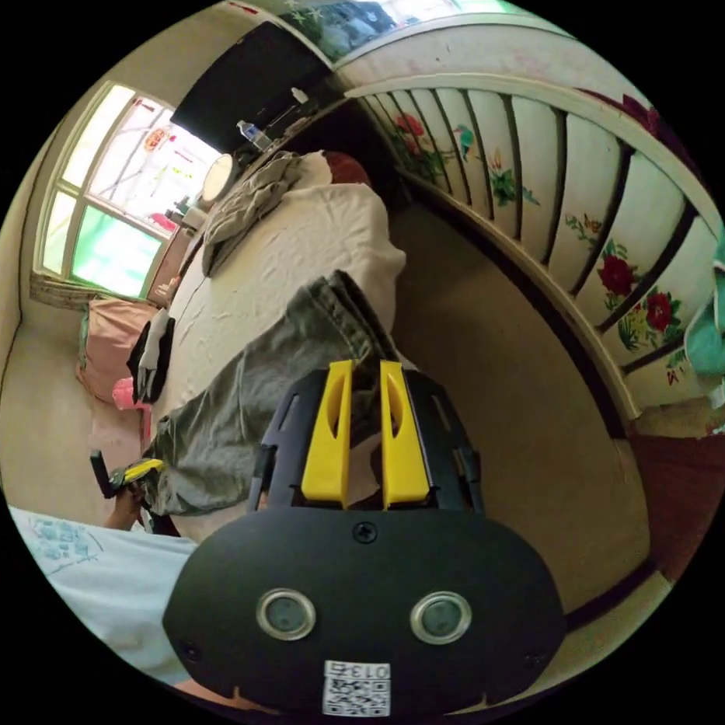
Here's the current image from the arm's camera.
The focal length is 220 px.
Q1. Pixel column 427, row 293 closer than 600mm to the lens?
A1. nope

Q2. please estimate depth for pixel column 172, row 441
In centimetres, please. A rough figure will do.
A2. Approximately 38cm.

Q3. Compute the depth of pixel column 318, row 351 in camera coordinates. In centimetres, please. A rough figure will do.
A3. It's about 23cm away.

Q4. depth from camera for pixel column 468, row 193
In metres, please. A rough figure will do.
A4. The depth is 0.66m.

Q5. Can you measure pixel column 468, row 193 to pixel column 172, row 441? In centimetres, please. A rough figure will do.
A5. Somewhere around 126cm.

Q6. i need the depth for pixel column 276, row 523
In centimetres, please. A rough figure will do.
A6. Close to 4cm.

